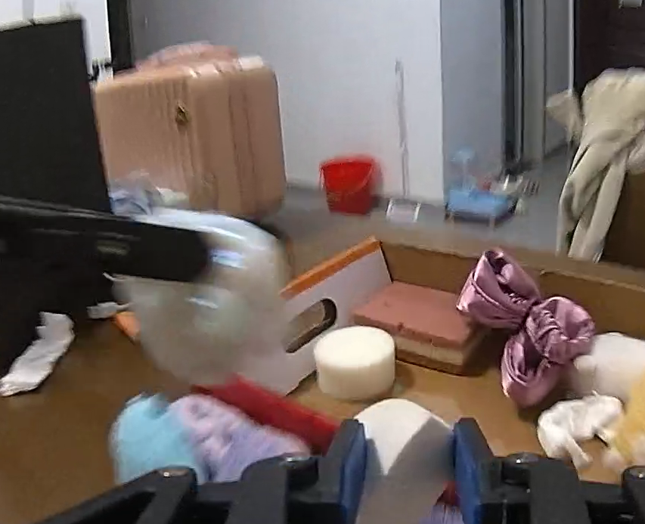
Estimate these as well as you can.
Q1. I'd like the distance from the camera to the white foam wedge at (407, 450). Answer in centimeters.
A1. about 12.9 centimeters

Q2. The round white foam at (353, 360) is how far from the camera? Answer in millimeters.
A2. about 399 millimeters

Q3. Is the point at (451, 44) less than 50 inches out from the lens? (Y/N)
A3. N

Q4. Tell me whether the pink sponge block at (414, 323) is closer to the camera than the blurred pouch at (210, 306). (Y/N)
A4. N

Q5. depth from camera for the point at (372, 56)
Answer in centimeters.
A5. about 295.2 centimeters

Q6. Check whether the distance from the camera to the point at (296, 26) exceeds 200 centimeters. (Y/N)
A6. Y

